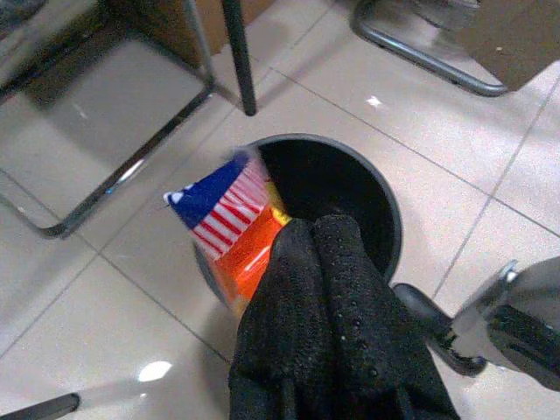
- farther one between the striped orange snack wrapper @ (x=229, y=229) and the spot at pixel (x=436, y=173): spot at pixel (x=436, y=173)
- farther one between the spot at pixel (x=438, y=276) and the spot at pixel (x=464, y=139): spot at pixel (x=464, y=139)
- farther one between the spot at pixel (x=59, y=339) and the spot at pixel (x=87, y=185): spot at pixel (x=87, y=185)
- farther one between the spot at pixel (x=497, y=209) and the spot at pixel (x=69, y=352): spot at pixel (x=497, y=209)
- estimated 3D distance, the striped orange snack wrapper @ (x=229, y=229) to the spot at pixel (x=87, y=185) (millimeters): 751
